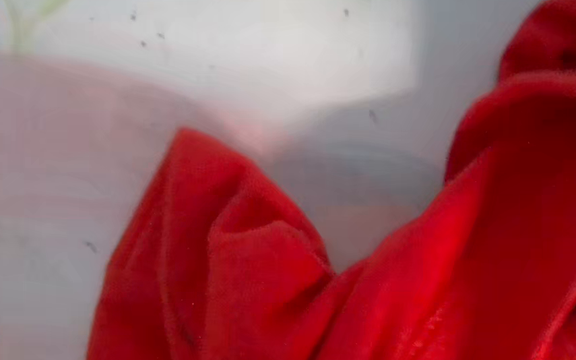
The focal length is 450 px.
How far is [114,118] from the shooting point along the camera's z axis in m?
0.098

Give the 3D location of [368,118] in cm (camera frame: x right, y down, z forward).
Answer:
(1.9, -1.3, 10.8)

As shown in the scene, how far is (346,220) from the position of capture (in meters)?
0.104

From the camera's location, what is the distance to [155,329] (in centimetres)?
9.2

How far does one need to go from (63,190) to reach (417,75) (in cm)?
8.3

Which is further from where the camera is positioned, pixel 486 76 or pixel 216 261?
pixel 486 76

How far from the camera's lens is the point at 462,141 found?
0.321 ft

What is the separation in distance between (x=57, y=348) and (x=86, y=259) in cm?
1.8

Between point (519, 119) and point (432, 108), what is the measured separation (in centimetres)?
2.4

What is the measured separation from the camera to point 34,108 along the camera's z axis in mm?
95

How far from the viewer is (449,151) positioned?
4.01 inches

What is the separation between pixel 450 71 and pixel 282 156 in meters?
0.047

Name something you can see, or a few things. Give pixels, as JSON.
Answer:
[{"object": "cloth", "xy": [533, 332]}]

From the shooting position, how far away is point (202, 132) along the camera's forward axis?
0.100 meters

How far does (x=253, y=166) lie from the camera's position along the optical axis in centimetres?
9.6

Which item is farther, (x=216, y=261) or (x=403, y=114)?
(x=403, y=114)

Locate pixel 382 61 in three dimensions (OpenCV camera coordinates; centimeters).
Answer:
(2.3, -2.6, 11.0)
